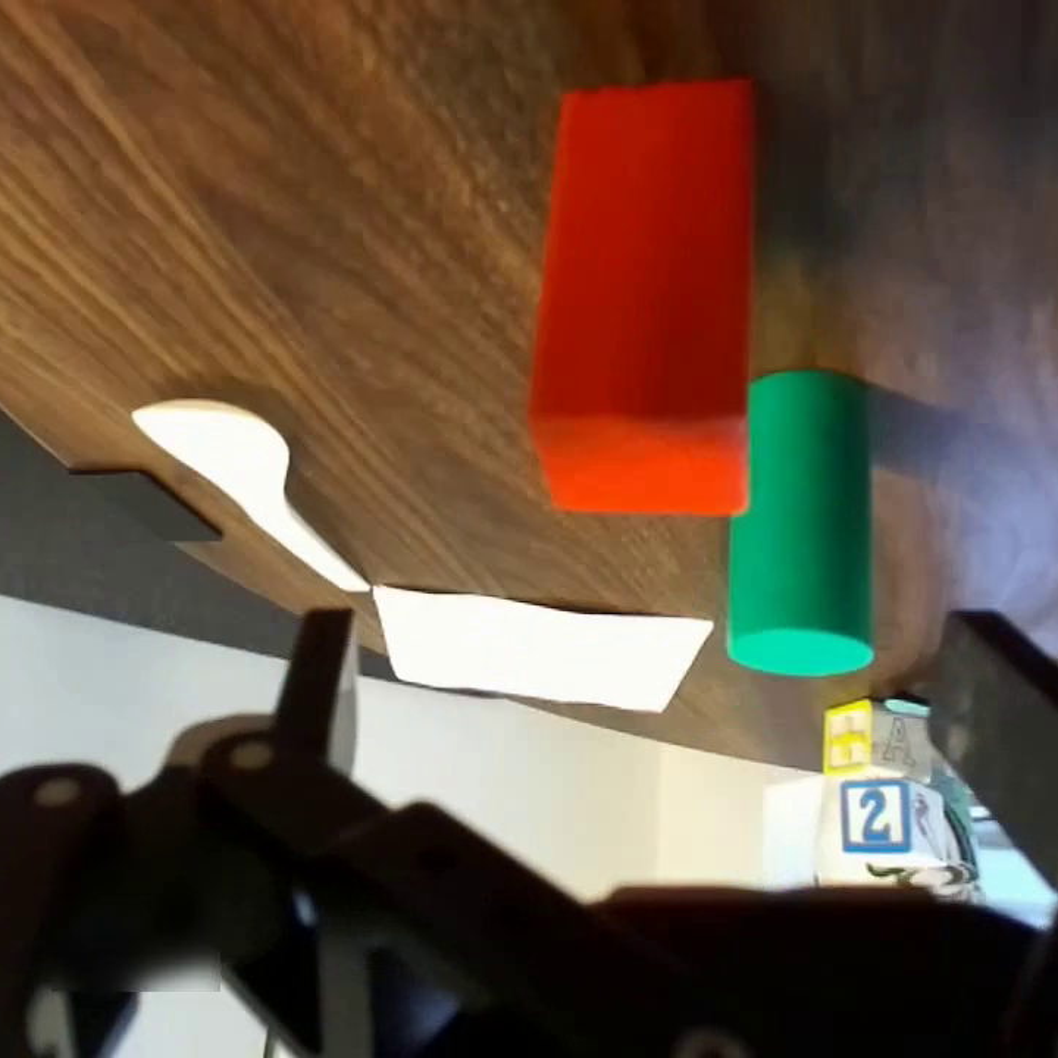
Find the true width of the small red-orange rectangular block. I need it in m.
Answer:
0.029m
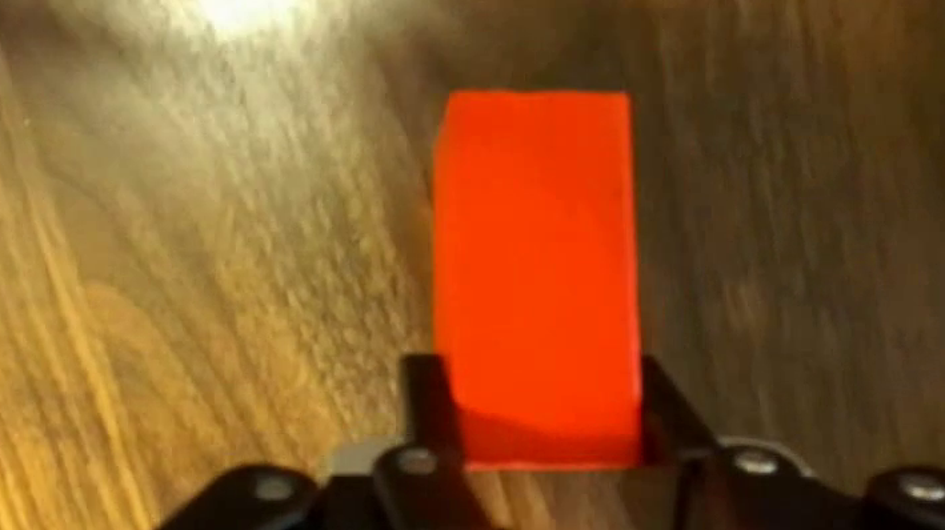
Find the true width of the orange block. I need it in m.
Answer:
0.032m
